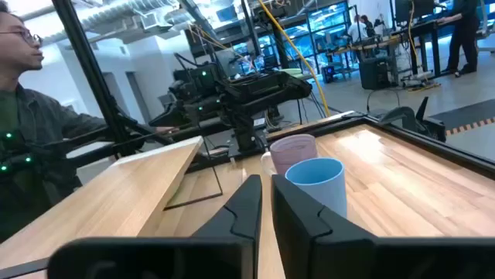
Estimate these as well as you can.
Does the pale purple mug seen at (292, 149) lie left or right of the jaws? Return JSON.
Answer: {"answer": "right"}
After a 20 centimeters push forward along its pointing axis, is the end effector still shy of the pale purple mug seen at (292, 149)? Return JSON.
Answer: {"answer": true}
